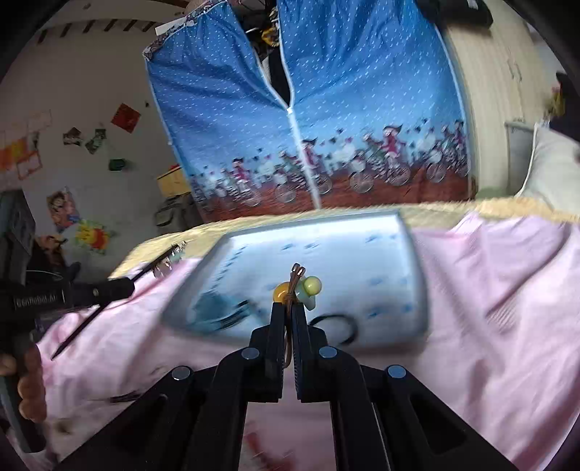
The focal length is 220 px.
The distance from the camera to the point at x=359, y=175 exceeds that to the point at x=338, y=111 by 13.2 cm.
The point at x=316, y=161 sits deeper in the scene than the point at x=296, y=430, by 76.8 cm.
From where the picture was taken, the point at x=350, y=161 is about 86.2 cm away.
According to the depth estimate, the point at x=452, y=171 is 74.5 cm from the camera.
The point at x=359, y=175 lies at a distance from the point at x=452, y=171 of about 45.4 cm.
